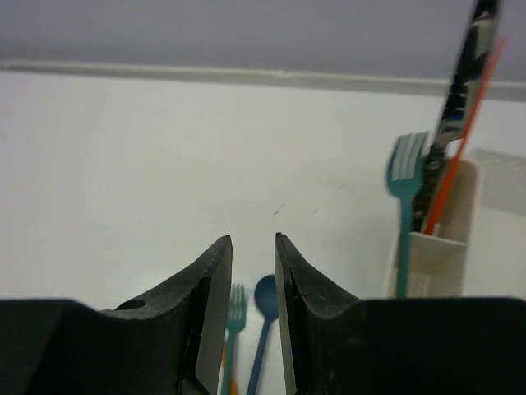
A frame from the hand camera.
> How far left or right of the fingertips is the teal fork at column 404, row 176 in meters?
0.100 right
> How far are the tips of the gripper jaws from the blue spoon at column 265, row 298 in meters?
0.197
